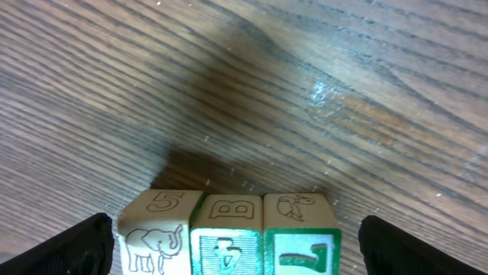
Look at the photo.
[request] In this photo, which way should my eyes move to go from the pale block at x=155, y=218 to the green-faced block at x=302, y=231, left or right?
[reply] right
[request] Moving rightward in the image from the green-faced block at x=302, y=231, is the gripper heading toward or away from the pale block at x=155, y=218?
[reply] away from
